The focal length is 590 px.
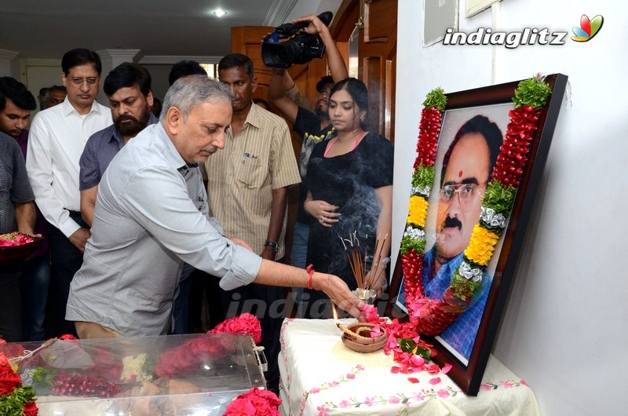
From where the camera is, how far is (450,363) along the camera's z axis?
4.94 ft

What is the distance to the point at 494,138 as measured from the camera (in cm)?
151

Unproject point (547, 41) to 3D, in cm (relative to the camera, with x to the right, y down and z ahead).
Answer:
(57, -41, 144)

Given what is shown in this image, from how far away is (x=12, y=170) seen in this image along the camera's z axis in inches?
119

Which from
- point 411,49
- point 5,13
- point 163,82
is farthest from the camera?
point 163,82

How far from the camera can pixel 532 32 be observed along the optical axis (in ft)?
4.90

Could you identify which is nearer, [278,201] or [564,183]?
[564,183]

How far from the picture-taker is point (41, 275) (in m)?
3.48

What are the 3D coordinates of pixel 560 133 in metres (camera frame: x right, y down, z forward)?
(0.60, -0.18, 1.42)

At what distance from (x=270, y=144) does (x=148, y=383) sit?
1.87m

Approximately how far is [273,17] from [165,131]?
4483mm

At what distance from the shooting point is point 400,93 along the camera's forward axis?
2430 mm

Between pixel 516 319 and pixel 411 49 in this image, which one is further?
pixel 411 49

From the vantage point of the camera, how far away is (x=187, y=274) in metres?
2.70

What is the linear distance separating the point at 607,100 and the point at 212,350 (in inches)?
50.2

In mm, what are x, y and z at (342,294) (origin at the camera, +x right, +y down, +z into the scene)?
(89, 268, 1815)

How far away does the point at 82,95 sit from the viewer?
3439mm

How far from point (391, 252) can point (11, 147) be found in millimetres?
1994

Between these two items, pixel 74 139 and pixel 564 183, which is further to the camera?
pixel 74 139

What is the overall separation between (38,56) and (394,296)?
392 inches

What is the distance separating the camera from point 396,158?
2.47 meters

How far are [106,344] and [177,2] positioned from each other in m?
5.14

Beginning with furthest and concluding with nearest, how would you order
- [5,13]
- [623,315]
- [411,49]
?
[5,13] > [411,49] > [623,315]
